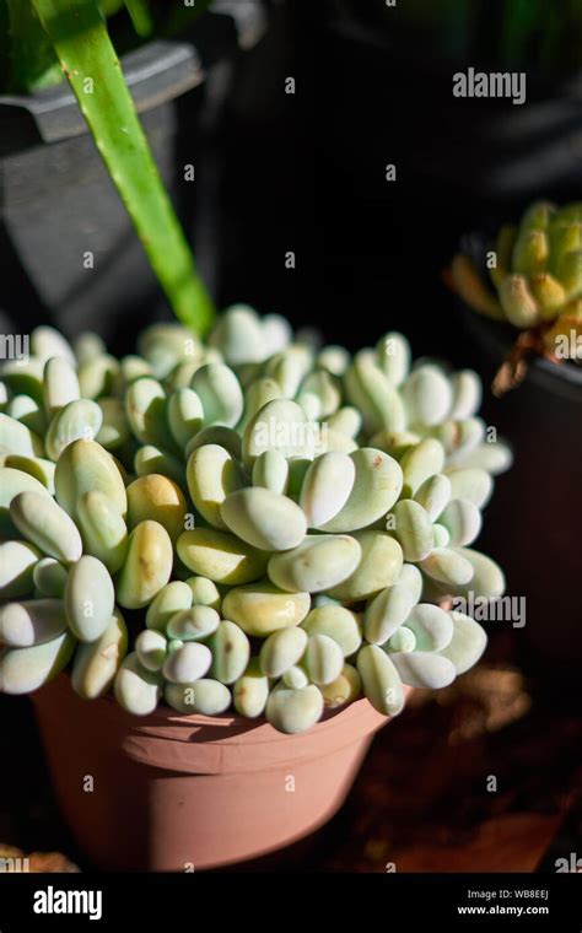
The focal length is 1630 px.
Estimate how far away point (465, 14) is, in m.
0.67
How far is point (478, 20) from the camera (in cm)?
67.3
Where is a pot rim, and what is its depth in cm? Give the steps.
Position in the image: (208, 734)
Endpoints: (38, 716), (377, 731)
Apparent span = √((377 - 38)² + (731 - 716)²) = 339 px
Actual span ≈ 10.6 cm
Distance from the camera = focal length · actual span / apparent span = 1630 · 10.6 / 339 = 51.0 cm
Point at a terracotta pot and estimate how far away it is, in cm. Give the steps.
Position in the image: (193, 778)
Endpoints: (53, 778), (353, 781)
Apparent span = √((353 - 53)² + (781 - 778)²) = 300 px
Actual span ≈ 9.8 cm
Distance from the camera = focal length · actual span / apparent span = 1630 · 9.8 / 300 = 53.2 cm
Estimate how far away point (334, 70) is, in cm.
70.1
